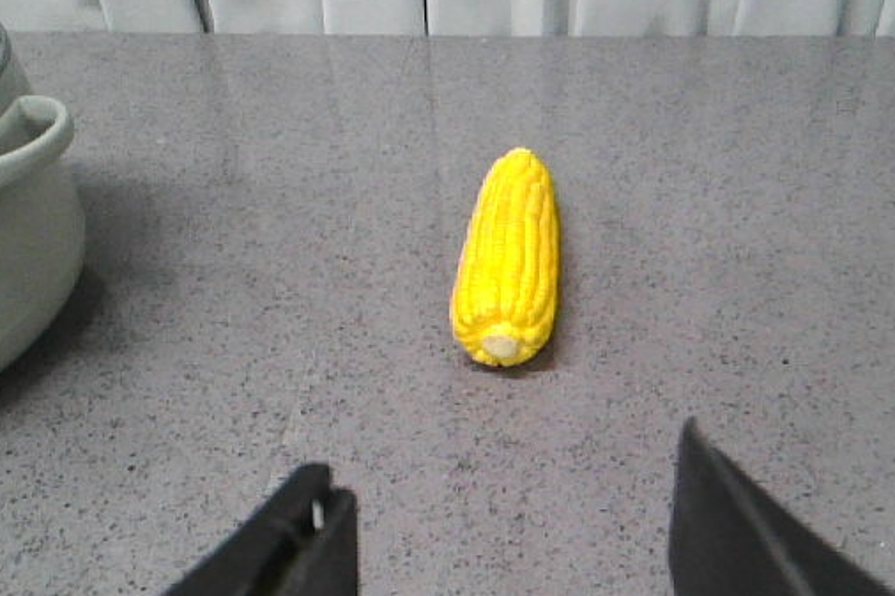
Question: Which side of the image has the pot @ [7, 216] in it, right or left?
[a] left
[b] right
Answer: a

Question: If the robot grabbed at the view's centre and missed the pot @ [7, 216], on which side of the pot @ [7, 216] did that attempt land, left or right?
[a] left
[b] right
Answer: b

